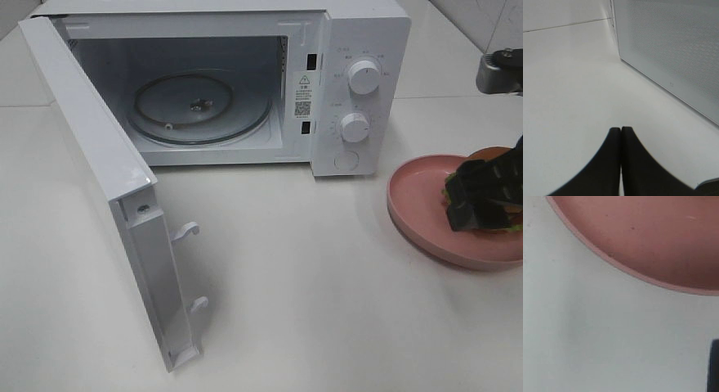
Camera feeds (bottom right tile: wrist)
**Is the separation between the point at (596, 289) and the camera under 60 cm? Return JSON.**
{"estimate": true}

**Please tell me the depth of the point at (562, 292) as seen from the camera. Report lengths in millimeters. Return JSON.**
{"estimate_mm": 273}

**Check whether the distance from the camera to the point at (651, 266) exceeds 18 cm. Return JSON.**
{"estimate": true}

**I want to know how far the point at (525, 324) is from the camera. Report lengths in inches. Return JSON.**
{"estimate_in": 10.6}

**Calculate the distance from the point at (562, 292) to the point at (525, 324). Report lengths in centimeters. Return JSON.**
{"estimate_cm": 2.9}

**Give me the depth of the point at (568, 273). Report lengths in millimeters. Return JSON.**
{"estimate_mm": 273}

